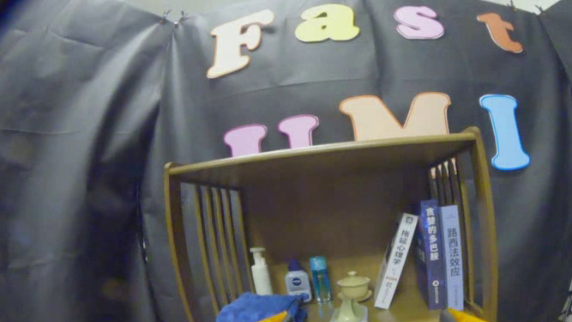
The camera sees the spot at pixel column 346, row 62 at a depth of 0.911 meters.
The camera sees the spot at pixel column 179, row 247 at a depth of 0.473 meters.
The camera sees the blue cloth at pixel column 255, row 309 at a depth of 0.493 meters.
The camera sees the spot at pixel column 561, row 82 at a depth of 0.730 meters.
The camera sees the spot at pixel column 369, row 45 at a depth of 0.920 meters.
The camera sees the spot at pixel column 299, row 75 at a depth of 0.927 meters.
